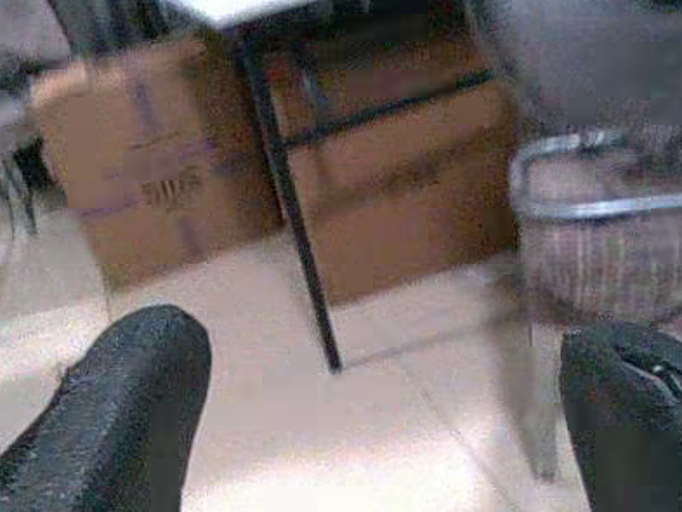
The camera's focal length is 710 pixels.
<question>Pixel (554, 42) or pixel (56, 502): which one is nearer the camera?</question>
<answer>Pixel (56, 502).</answer>
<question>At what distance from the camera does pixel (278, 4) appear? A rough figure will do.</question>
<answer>101 centimeters.</answer>
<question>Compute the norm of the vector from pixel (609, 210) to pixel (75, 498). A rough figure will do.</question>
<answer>88 centimeters.</answer>
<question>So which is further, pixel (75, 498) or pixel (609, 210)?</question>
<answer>Pixel (609, 210).</answer>
